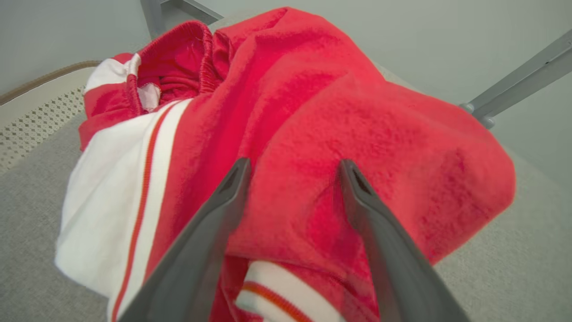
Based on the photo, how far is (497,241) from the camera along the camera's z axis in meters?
0.204

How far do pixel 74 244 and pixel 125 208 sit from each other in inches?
0.95

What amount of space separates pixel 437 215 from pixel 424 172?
0.086 feet

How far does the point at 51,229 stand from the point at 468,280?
0.324 meters

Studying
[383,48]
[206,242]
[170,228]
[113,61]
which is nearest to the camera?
[206,242]

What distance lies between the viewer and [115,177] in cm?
9.8

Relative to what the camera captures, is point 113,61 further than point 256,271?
Yes

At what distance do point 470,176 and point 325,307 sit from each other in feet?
0.276

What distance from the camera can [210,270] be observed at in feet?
0.208

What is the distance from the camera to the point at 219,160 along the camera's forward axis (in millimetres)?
110

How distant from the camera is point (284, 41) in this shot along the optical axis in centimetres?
14.4

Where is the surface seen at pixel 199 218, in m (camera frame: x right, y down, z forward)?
(-0.028, 0.021, 0.070)

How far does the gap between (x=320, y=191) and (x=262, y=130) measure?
44 mm

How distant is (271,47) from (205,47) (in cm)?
6.2

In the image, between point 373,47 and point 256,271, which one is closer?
point 256,271

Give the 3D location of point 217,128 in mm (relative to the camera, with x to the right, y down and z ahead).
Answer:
(-33, -12, 107)

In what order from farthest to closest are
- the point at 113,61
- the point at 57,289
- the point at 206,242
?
1. the point at 113,61
2. the point at 57,289
3. the point at 206,242

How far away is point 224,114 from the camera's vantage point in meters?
0.110

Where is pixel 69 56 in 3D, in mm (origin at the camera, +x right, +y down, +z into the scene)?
(-427, -192, 409)

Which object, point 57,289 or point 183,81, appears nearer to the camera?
point 57,289

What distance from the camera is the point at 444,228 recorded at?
0.110 meters

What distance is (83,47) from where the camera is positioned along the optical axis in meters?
0.419

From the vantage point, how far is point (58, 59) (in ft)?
1.297
